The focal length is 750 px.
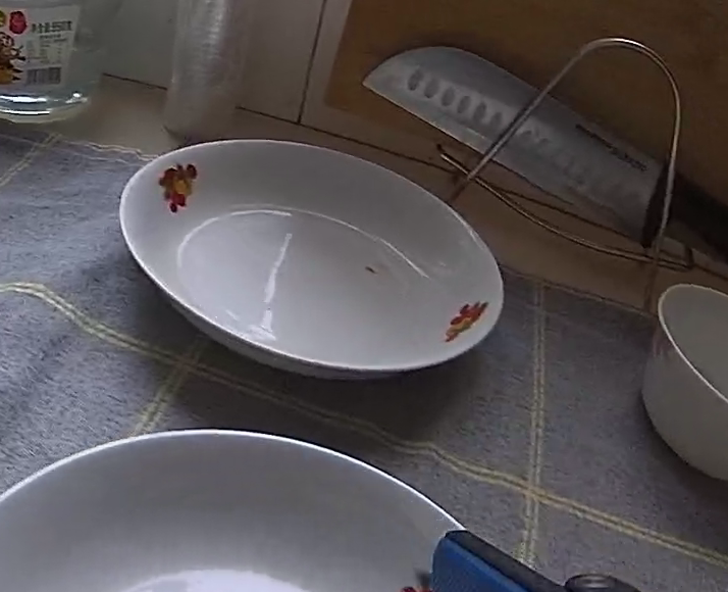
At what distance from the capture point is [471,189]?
51.2 centimetres

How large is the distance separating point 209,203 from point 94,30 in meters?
0.154

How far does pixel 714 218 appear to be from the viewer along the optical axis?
40.6 cm

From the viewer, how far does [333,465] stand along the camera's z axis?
0.790ft

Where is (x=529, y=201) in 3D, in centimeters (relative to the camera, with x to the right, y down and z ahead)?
(10.1, -5.7, 44.9)

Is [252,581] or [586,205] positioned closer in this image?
[252,581]

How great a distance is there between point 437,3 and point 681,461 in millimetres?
271

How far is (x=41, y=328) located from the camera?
0.284 metres

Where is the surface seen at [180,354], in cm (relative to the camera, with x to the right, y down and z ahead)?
(-7.5, 2.4, 30.8)

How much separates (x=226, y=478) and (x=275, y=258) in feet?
0.525

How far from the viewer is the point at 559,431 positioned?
1.107 ft

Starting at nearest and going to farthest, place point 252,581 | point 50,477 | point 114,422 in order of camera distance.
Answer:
point 50,477
point 252,581
point 114,422

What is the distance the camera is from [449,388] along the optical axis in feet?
1.111

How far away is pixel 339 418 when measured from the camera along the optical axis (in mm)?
304

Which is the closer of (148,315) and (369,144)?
(148,315)

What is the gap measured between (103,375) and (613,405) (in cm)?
24.3

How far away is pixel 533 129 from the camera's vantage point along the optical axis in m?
0.413

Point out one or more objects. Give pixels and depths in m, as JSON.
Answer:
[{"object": "grey checked cloth", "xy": [54, 308], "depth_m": 0.295}, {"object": "cleaver", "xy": [574, 154], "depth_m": 0.413}]
